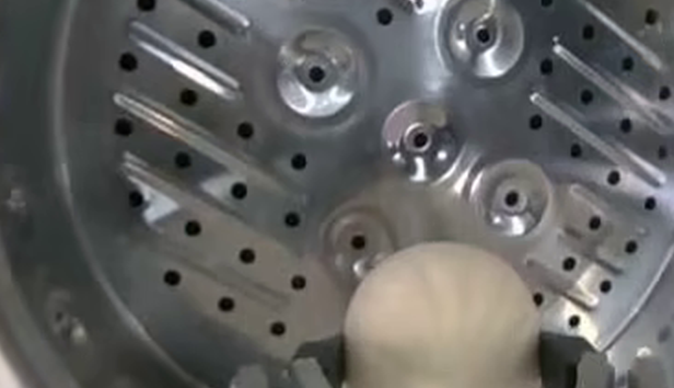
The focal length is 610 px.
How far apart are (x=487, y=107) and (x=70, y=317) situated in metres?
0.182

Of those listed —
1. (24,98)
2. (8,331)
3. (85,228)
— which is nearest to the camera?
(8,331)

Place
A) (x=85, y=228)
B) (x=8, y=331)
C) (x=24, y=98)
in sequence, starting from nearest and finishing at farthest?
(x=8, y=331) → (x=24, y=98) → (x=85, y=228)

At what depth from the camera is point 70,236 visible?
0.238m

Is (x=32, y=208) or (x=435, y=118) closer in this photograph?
(x=32, y=208)

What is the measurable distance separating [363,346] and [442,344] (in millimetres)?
30

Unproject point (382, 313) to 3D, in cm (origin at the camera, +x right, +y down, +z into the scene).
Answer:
(1.7, 4.5, 22.5)

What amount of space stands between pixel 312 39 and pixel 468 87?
0.070m

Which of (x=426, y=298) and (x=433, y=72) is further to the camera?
(x=433, y=72)

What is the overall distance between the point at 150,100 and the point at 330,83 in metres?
0.070

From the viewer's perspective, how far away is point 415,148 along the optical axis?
26.3 cm

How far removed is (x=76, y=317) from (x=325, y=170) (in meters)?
0.107

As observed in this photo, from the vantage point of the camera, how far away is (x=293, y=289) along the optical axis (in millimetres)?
268

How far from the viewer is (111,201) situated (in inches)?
9.83

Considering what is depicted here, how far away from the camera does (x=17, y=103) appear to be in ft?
0.704

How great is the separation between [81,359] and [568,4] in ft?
0.781

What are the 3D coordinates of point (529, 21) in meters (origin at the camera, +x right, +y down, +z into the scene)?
(0.085, -0.076, 0.259)

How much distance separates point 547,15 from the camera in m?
0.259

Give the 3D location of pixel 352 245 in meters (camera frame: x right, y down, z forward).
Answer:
(0.008, 0.023, 0.268)

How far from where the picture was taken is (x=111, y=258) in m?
0.251

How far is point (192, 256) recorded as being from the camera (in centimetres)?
26.1

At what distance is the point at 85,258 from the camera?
0.795 ft

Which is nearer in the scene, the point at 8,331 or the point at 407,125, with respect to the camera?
the point at 8,331
